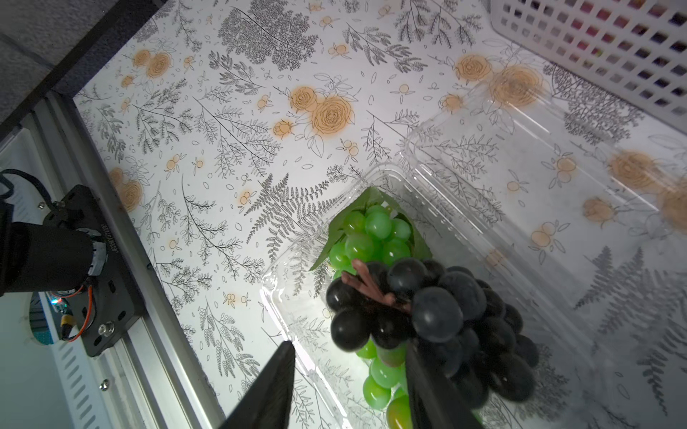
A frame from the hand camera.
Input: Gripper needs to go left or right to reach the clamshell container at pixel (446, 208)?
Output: For the clamshell container at pixel (446, 208), it's right.
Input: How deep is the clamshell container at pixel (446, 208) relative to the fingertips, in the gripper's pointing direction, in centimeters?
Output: Around 12.5 centimeters forward.
